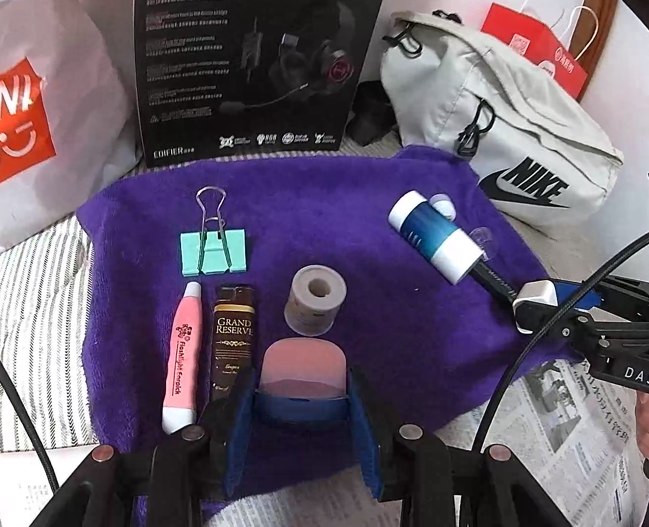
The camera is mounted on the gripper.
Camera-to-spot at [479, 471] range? ~6.0 cm
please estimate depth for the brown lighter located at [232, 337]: ~15.0 cm
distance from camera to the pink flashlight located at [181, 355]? ~13.5 cm
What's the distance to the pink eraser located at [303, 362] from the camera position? ~11.0 cm
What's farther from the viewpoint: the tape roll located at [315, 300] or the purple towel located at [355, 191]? The purple towel
